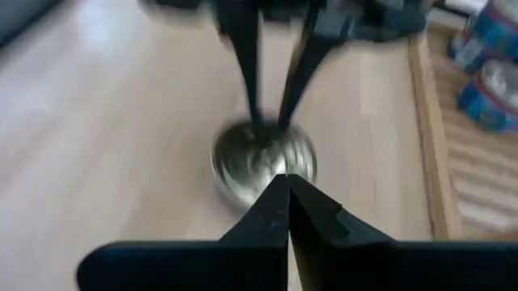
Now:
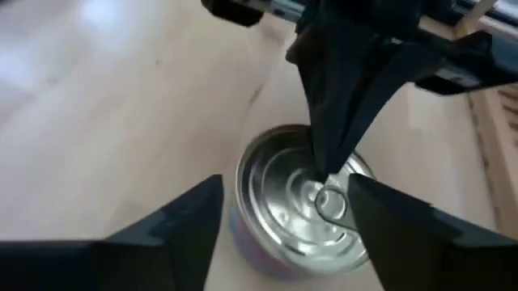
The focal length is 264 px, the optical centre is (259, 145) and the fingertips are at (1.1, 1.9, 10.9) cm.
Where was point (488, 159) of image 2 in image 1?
[424, 146]
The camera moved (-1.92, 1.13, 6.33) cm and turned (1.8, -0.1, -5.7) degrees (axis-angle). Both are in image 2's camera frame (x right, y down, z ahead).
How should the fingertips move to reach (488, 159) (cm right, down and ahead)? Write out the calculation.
In image 1: (424, 146)
Lens distortion: small
Corrected for the turn = (424, 146) rotated by (-1.8, 0.1, 5.7) degrees = (424, 171)
Parallax in x = 424 - 488 = -64 px
Pixels from centre = 424 - 259 = 165 px
Depth = (focal length · move right - pixels from centre · move ahead) / parallax = (264 · (-1.92) - 165 · 6.33) / (-64) = (-506.88 - 1044.45) / (-64) = -1551.33 / (-64) = 24.2 cm
Right of the camera ≈ 21.3 cm
Down from the camera ≈ 1.3 cm
From the fingertips = (right, down, depth) - fingertips = (21.3, 1.3, 24.2) - (1.1, 1.9, 10.9) = (20.2, -0.6, 13.3) cm
Would the fingertips close on that exact spot? no
